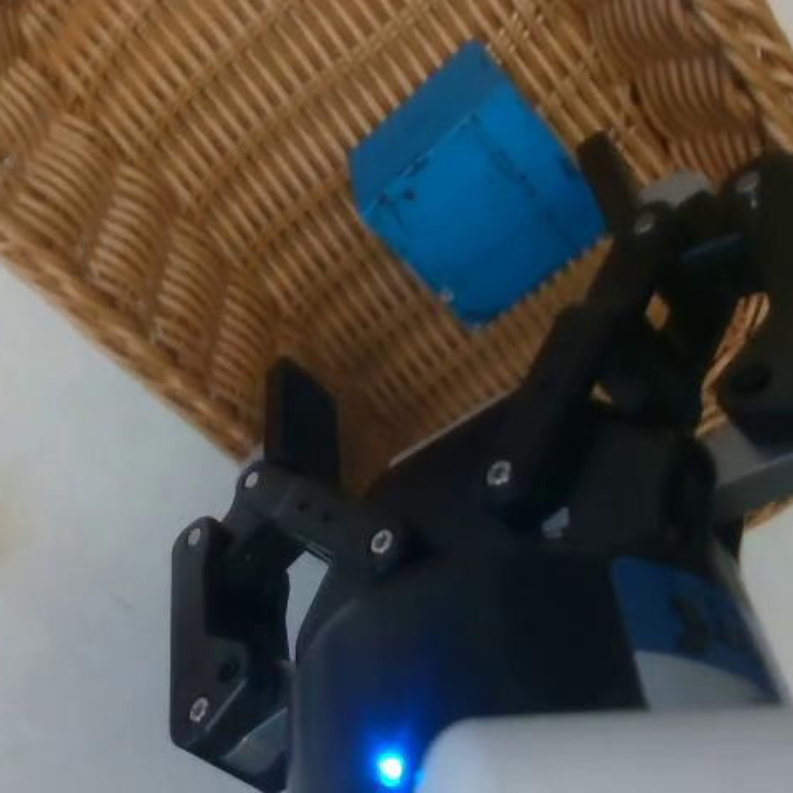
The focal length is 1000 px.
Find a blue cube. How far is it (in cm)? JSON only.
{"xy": [476, 182], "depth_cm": 26.0}
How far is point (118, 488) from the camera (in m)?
0.396
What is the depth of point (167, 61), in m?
0.291
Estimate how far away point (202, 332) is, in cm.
30.4
